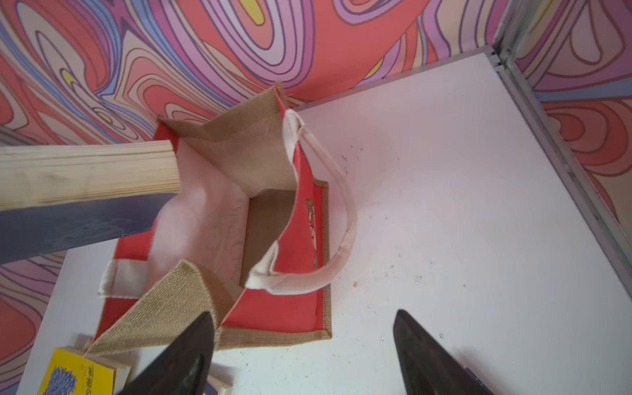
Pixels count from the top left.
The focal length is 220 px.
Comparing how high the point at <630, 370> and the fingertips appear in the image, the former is lower.
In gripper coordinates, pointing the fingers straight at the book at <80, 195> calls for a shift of 124 millimeters left and 35 millimeters up.
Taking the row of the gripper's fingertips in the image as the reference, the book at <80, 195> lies above it.
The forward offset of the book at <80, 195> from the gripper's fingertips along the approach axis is 45 millimeters.
